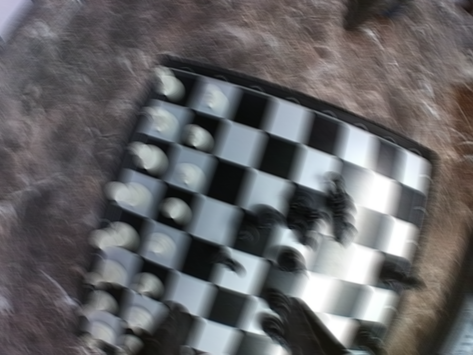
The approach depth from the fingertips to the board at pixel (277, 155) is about 12.5 centimeters.
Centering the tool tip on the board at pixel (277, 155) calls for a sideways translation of 3.4 centimeters to the right.
